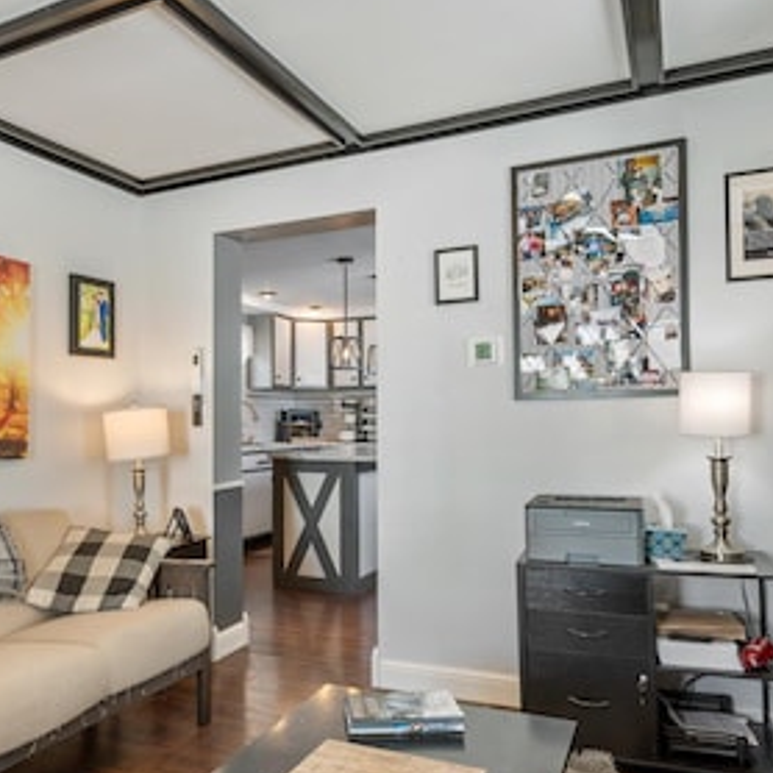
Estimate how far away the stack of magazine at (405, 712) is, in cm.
171.6
